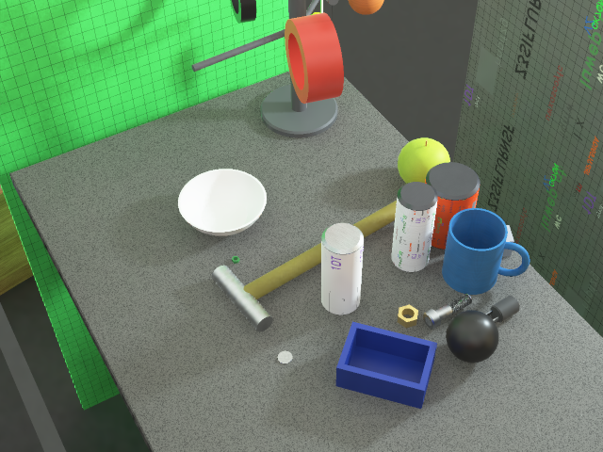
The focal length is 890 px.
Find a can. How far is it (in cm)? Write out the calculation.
Pixel: (414, 226)
Edges: (395, 224), (433, 229)
Size in the image = sqrt((433 - 395)^2 + (229 - 224)^2) = 38 px
Physical size ≈ 5.1 cm
Distance from the camera = focal length * physical size / size in the image = 890 * 5.1 / 38 = 119.4 cm
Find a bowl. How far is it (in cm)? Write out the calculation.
Pixel: (222, 201)
Edges: (178, 202), (266, 202)
Size in the image = 266 - 178 = 88 px
Physical size ≈ 12.8 cm
Distance from the camera = focal length * physical size / size in the image = 890 * 12.8 / 88 = 129.5 cm
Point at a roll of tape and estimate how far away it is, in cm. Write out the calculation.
Pixel: (315, 57)
Edges: (306, 16), (322, 98)
Size in the image = sqrt((322 - 306)^2 + (98 - 16)^2) = 84 px
Physical size ≈ 10.8 cm
Distance from the camera = focal length * physical size / size in the image = 890 * 10.8 / 84 = 114.4 cm
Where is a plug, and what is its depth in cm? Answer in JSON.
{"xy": [504, 309], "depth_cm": 117.8}
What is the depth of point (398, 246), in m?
1.22
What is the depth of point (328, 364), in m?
1.15
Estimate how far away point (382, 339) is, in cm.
114.0
